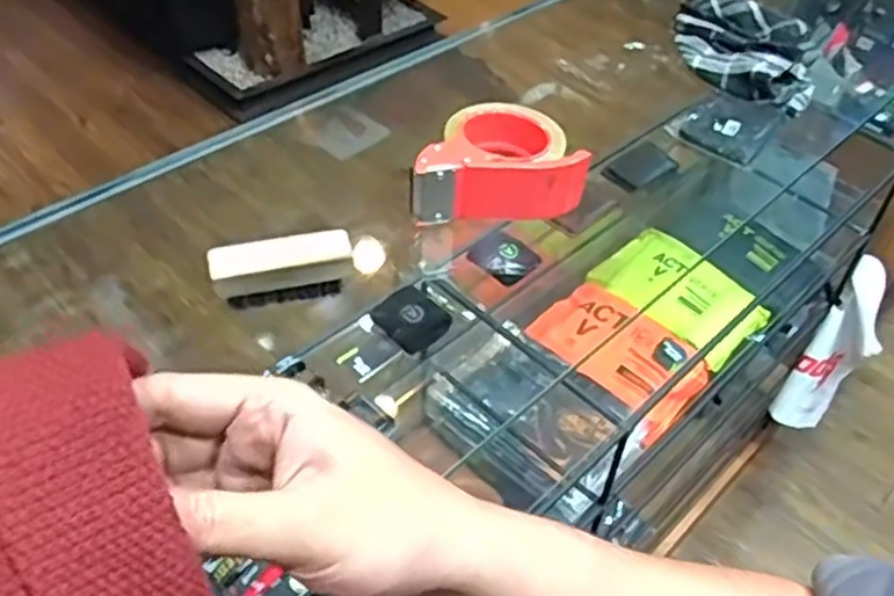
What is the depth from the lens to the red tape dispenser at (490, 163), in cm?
66.4
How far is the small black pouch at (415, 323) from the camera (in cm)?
94.7
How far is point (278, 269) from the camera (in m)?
0.551
